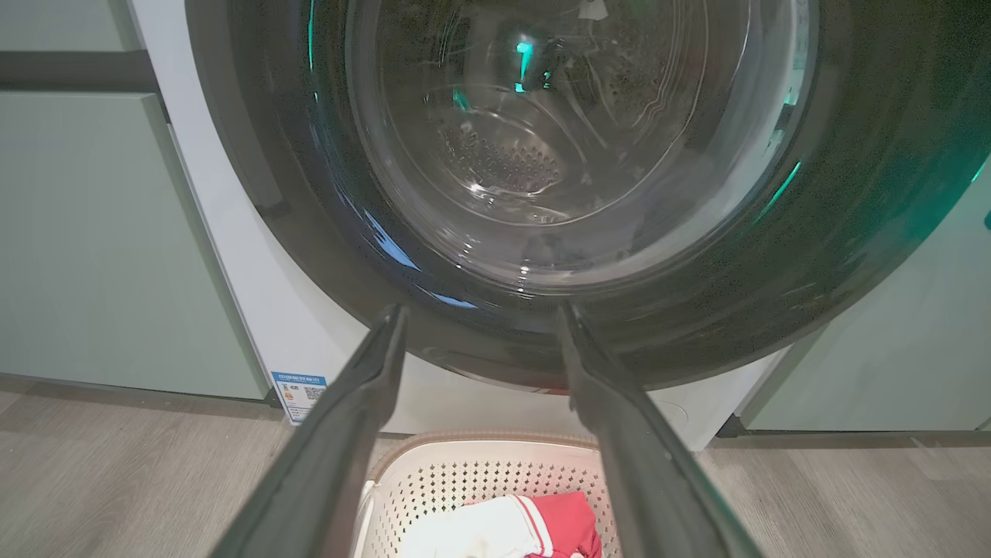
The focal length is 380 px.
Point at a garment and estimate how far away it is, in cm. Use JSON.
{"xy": [511, 525], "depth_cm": 41.5}
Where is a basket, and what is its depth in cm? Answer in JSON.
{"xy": [445, 471], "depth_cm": 43.9}
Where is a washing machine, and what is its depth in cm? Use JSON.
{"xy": [679, 163], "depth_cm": 32.4}
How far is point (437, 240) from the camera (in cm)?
35.7
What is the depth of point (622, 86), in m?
0.295
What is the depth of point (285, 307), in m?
0.406
